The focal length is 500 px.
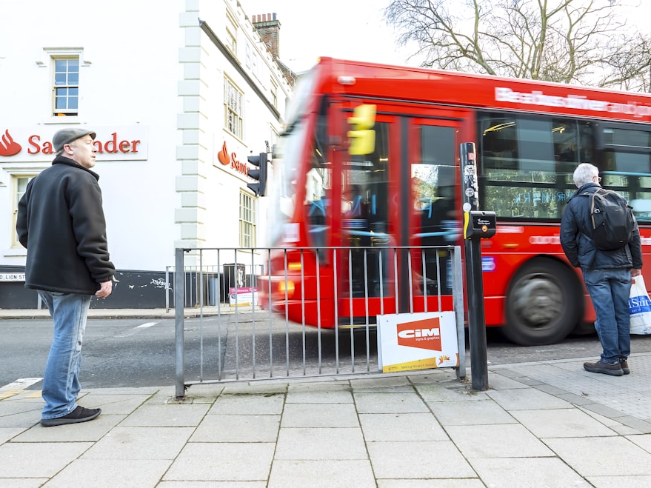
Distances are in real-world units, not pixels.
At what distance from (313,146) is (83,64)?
1068cm

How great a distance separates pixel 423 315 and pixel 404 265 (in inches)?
17.2

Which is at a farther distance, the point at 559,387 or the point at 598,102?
the point at 598,102

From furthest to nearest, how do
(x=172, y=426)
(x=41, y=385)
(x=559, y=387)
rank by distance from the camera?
1. (x=41, y=385)
2. (x=559, y=387)
3. (x=172, y=426)

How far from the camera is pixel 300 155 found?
5734 millimetres

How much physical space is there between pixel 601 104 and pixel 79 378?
22.7 feet

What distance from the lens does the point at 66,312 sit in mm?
3336

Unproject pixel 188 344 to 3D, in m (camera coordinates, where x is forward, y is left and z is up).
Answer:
(6.83, 1.86, -1.37)

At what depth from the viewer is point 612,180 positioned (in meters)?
6.26

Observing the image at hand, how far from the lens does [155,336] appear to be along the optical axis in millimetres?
7736

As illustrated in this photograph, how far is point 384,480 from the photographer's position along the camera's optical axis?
245 centimetres

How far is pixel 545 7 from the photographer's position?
19266mm

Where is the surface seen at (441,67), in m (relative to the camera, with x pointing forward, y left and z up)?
(19.89, -4.67, 7.15)

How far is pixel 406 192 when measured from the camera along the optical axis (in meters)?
5.54

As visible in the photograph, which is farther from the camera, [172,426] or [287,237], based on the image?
[287,237]

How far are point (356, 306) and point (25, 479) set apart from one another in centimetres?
263

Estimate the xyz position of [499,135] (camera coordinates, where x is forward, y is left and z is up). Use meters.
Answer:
(5.89, -2.09, 1.30)

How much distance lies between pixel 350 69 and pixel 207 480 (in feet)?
14.3

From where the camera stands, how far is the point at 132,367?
546 centimetres

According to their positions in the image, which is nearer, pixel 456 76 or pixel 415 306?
pixel 415 306

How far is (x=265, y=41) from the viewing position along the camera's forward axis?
23.5 meters

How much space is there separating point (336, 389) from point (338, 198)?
6.90 ft

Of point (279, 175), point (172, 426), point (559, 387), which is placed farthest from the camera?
point (279, 175)
